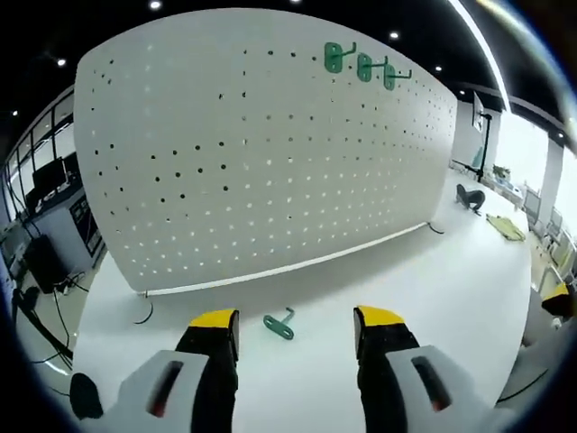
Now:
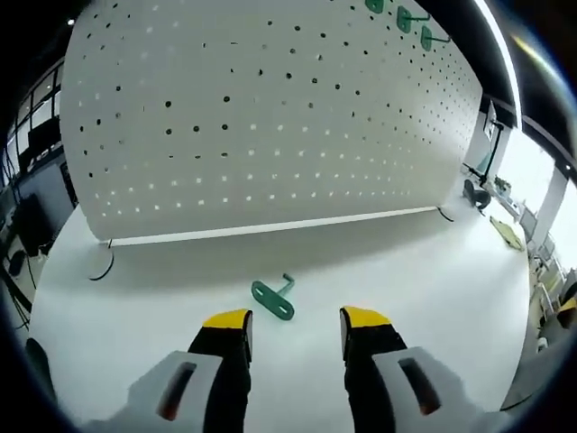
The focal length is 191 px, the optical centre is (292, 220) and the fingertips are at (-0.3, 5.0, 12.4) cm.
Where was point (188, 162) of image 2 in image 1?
[201, 217]
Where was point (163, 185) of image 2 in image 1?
[183, 236]
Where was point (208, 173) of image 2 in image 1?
[218, 224]
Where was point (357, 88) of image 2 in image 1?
[329, 136]
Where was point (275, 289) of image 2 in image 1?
[279, 319]
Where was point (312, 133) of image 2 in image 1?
[296, 181]
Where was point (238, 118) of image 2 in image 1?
[235, 181]
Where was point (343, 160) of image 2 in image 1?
[327, 196]
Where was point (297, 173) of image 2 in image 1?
[289, 214]
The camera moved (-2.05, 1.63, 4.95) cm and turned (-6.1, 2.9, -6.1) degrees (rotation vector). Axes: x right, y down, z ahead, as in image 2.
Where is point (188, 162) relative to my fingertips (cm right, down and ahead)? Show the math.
Match in image 1: (201, 217)
Lens distortion: too large to triangulate
Depth ≈ 15.3 cm
Right of the camera ≈ -9.7 cm
Down from the camera ≈ -5.4 cm
From the fingertips = (right, down, depth) - fingertips = (-9.7, -5.4, 15.3) - (-0.3, 5.0, 12.4) = (-9.4, -10.4, 2.9) cm
Would the fingertips close on that exact spot? no
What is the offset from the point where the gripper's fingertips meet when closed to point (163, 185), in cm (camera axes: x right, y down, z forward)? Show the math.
Match in image 1: (183, 236)
Lens distortion: too large to triangulate
Depth ≈ 15.5 cm
Right of the camera ≈ -12.8 cm
Down from the camera ≈ -3.5 cm
From the fingertips = (right, down, depth) - fingertips = (-12.8, -3.5, 15.5) - (-0.3, 5.0, 12.4) = (-12.5, -8.5, 3.1) cm
Would the fingertips close on that exact spot? no
